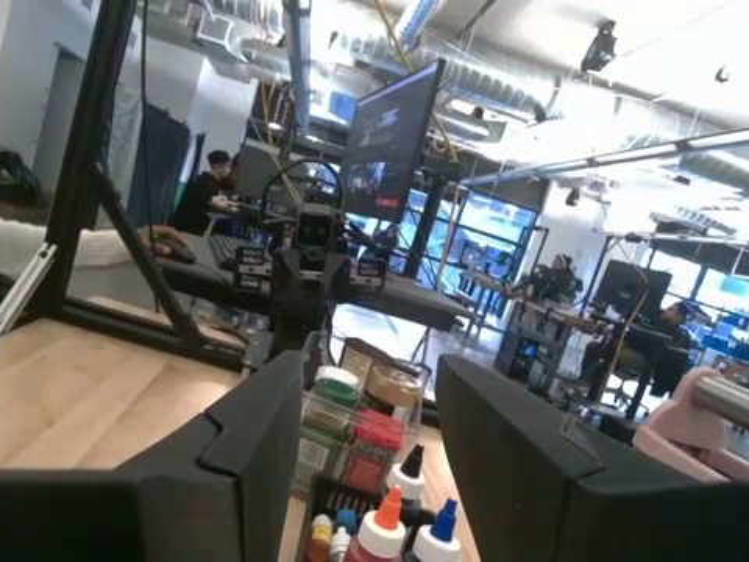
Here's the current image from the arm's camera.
What two moves in the plane perpendicular to the gripper's axis would put the TCP in line with the black basket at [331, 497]? Answer: 12 millimetres left; 267 millimetres down
How much more must the gripper move forward for its fingers to be level with the black basket? Answer: 245 millimetres
Would moving the gripper 300 millimetres in its pointing direction leave it still before the small bottle at [373, 531]? Answer: no
